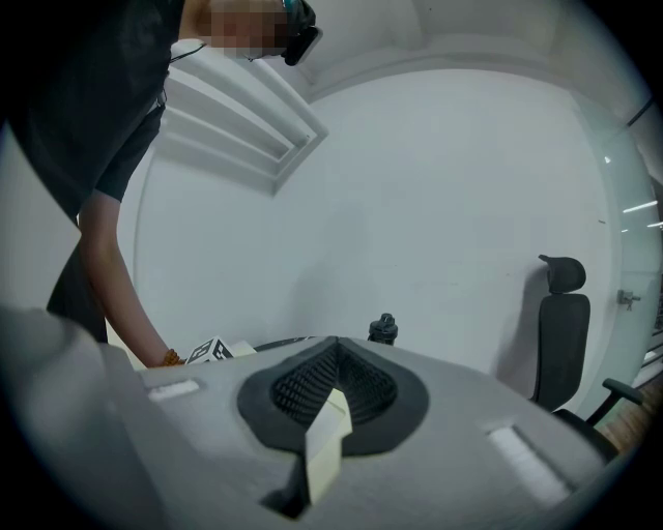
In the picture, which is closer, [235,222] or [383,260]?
[383,260]

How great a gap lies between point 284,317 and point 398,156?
4.507ft

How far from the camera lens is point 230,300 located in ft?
3.37

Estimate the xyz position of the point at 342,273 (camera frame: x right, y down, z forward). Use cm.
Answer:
(6.5, 7.5, 93.9)

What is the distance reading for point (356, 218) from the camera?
35.63 inches

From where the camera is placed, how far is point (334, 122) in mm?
1031

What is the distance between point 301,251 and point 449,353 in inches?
42.84

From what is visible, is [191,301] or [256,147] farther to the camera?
[256,147]

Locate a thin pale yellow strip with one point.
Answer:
(328, 418)

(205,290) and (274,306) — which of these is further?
(274,306)

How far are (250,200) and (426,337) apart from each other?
1.52 meters

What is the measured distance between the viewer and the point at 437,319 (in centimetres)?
65.4

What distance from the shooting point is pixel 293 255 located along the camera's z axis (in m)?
1.15

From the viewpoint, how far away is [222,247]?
974 mm

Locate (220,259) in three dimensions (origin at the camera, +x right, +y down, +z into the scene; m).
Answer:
(-0.780, -0.014, 0.963)

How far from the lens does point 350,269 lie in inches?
35.95

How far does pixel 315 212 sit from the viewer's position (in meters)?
1.07

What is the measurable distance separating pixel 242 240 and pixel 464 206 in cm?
143.9
